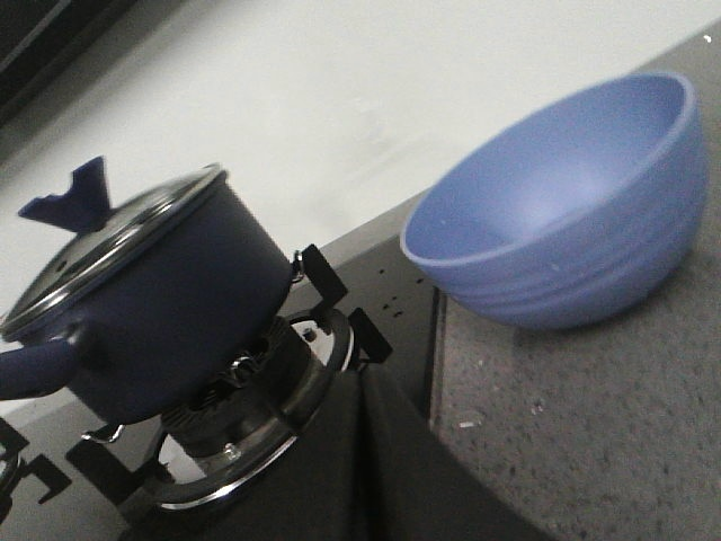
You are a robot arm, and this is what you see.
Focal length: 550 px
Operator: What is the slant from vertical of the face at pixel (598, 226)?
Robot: 12 deg
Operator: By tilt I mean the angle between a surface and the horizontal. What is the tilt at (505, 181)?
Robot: 77 deg
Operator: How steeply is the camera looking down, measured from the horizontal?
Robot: 20 deg
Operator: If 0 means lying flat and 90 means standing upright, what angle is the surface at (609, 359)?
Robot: 0 deg
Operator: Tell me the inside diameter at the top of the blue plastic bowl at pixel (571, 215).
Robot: 14.4 cm
